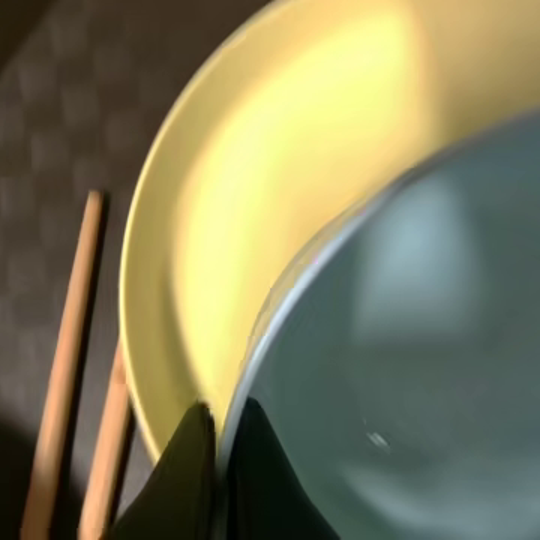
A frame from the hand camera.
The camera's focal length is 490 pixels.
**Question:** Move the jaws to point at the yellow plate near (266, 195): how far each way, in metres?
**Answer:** right 0.014 m, up 0.032 m

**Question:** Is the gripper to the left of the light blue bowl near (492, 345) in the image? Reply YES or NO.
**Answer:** YES

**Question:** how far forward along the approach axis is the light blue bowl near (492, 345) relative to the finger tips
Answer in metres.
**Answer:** about 0.036 m

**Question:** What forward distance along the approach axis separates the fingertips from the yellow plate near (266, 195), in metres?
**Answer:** about 0.065 m

